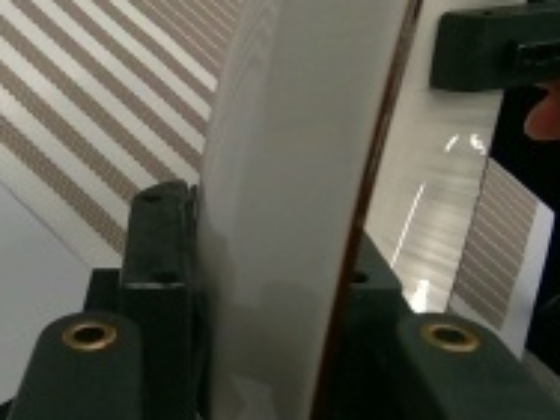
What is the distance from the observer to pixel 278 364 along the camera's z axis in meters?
0.073

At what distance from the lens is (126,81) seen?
1.020 ft

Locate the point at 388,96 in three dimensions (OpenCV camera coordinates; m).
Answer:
(0.011, -0.011, 0.068)

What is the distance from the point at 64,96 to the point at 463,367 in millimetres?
249

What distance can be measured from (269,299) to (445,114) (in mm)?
161

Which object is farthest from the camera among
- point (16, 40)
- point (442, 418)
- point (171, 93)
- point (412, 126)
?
point (171, 93)

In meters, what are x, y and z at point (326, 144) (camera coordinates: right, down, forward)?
(0.004, -0.007, 0.068)

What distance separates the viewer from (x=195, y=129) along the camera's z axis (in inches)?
12.51

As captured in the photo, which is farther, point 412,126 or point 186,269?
point 412,126

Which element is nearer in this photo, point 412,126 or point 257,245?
point 257,245

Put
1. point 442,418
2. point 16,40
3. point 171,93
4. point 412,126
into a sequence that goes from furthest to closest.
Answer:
point 171,93 > point 16,40 > point 412,126 > point 442,418

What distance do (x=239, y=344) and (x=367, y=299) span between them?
0.058 ft

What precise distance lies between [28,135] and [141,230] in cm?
18.8

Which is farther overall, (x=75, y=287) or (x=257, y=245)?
(x=75, y=287)

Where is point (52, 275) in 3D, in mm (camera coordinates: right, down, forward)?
(-83, 24, 227)

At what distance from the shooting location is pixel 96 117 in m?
0.285

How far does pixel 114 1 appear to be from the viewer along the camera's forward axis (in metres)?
0.344

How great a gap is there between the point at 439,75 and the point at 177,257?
14.4 centimetres

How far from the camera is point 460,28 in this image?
0.654 ft

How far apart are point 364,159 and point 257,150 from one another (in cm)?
1.1

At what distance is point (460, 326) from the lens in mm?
81

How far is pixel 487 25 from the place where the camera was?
195 mm

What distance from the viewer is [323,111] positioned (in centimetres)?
6.8
